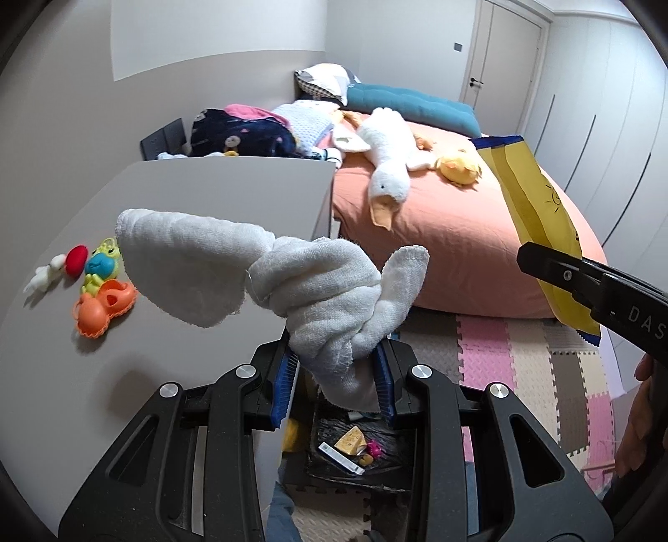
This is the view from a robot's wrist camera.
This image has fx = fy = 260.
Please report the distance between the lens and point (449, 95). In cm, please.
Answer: 223.1cm.
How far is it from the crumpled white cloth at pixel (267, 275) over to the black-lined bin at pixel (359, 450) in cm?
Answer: 84.3cm.
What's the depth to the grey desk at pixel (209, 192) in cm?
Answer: 33.5cm.
